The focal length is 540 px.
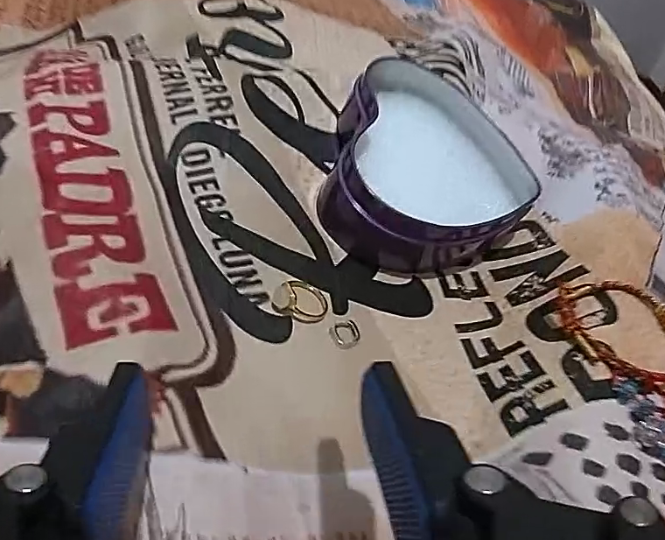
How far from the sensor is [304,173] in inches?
9.68

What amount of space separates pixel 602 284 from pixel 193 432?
17.9cm

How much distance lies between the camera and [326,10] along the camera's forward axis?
0.415 meters

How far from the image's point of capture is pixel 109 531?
77 mm

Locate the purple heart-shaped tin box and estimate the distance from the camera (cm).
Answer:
[430, 164], 23.9 cm

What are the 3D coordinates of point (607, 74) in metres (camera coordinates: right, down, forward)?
(0.338, -0.225, 0.556)

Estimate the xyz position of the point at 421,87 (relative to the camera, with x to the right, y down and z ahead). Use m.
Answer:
(0.047, -0.092, 0.262)

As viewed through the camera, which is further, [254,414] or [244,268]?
[244,268]

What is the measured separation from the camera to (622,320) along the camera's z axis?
8.00 inches

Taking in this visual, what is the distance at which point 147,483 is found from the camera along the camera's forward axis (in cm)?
12.7

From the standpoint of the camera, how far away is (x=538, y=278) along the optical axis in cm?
23.8

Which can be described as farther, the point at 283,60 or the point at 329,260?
the point at 283,60

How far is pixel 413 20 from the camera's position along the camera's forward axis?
445 mm

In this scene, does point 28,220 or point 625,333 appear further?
point 625,333

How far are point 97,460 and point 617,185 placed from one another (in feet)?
1.010

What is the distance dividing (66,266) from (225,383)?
65 mm

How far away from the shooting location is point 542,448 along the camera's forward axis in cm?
16.0

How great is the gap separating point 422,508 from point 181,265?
0.137 meters
